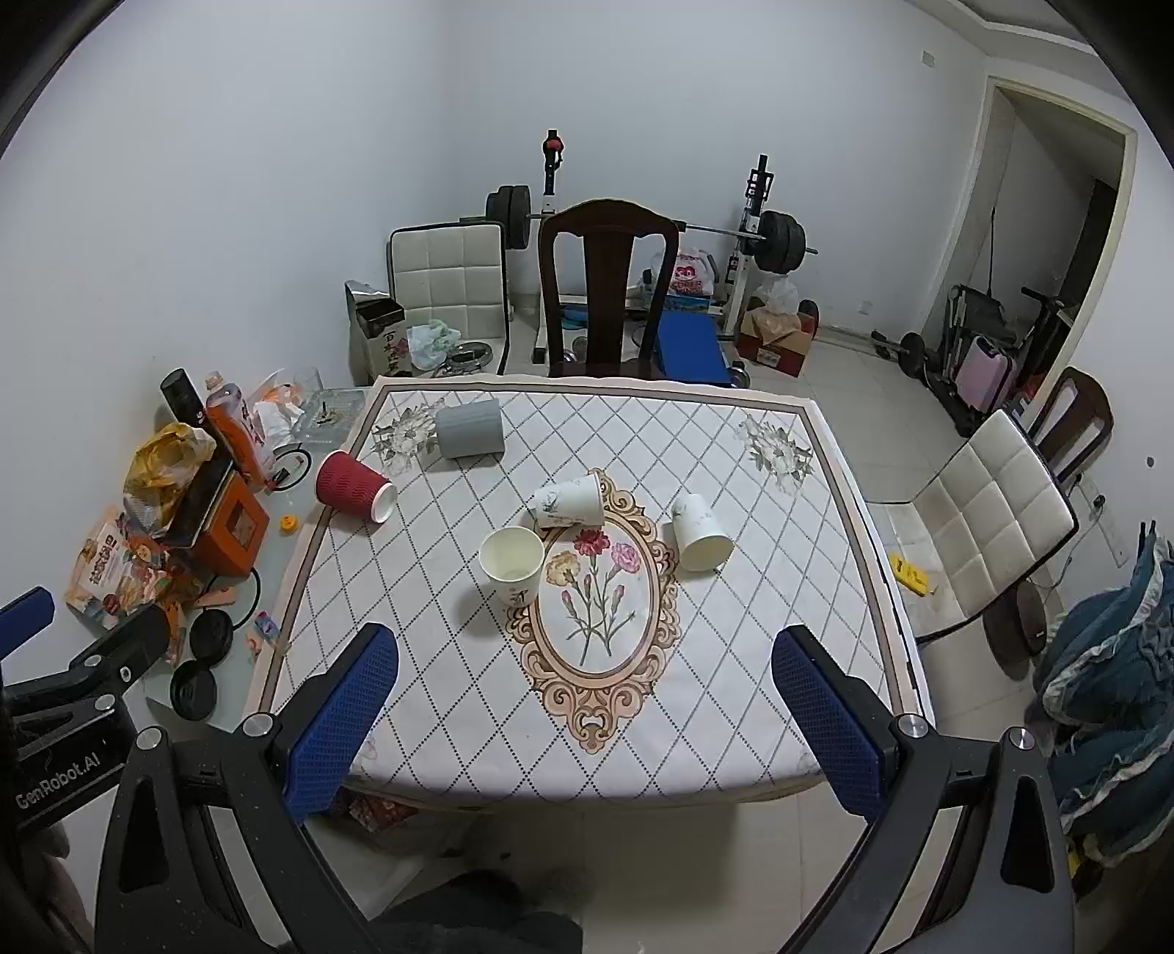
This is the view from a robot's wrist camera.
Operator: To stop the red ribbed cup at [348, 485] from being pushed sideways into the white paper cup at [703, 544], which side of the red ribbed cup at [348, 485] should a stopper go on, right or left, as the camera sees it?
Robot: right
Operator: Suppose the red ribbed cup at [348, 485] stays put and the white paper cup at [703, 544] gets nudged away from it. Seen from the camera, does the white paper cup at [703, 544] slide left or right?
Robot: right
